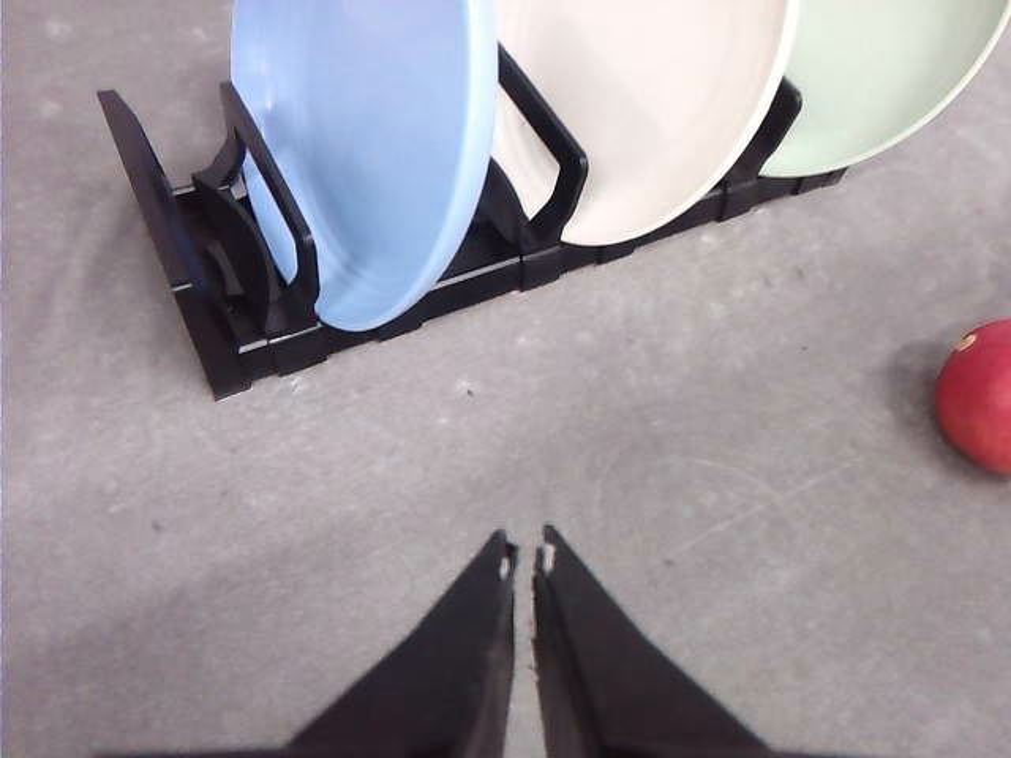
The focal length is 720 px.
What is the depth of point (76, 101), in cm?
41.2
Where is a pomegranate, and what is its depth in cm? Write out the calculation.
Position in the image: (980, 398)
Edge pixels: (972, 330), (972, 461)
Span in the image = 461 - 330 = 131 px
Real span ≈ 6.6 cm
Distance = focal length * real span / span in the image = 720 * 6.6 / 131 = 36.3 cm
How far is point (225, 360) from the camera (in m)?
0.315
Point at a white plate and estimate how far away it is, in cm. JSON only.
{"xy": [648, 97], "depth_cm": 35.9}
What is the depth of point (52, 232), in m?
0.365
